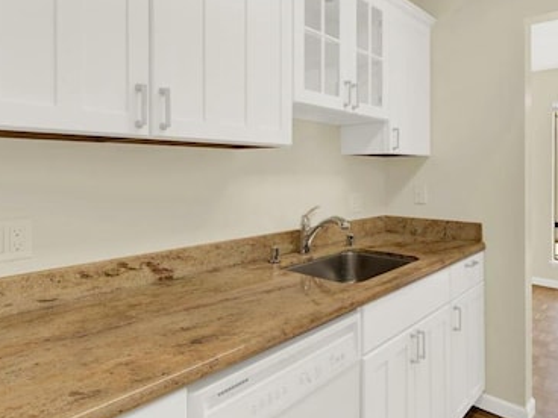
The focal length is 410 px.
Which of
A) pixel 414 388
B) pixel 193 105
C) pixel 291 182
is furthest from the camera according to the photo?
pixel 291 182

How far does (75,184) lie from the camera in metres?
1.41

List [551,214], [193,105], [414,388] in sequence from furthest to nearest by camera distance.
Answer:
[551,214], [414,388], [193,105]

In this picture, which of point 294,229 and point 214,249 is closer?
point 214,249

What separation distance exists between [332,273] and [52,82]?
150 centimetres

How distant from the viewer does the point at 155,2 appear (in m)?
1.19

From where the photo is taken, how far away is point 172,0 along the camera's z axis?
122 centimetres

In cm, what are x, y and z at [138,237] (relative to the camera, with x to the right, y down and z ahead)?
(-49, 9, 156)

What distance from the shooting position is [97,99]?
3.68 feet

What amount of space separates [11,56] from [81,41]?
0.16 m

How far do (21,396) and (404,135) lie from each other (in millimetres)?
1950

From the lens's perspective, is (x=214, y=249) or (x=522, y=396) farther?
(x=522, y=396)

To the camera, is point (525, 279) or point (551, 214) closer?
point (525, 279)

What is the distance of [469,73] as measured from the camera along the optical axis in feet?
7.35

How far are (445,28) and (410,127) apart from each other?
0.69 m

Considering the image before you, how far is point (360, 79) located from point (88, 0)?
4.03ft

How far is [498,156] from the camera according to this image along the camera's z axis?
2.15 metres

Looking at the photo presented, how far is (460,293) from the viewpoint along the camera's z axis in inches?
80.2

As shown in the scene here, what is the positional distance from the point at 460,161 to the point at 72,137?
6.48ft

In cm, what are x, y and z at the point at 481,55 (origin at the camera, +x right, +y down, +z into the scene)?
(116, -88, 217)

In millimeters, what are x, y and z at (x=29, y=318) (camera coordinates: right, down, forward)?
(-671, 294, 1256)

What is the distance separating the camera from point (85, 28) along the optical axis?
1.08 m

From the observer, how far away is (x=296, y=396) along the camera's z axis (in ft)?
3.91
